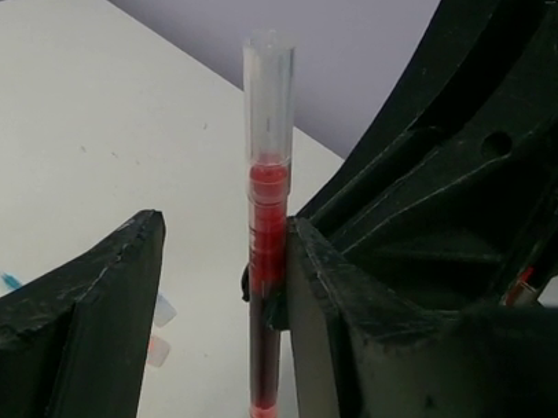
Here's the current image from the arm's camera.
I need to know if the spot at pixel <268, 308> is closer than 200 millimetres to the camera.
yes
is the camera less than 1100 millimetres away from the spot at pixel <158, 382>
yes
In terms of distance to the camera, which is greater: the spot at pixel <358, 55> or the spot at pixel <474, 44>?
the spot at pixel <358, 55>
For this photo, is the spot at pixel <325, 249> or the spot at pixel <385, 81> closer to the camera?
the spot at pixel <325, 249>
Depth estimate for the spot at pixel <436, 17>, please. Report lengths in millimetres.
174 millimetres
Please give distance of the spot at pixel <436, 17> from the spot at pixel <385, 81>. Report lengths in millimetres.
610 millimetres
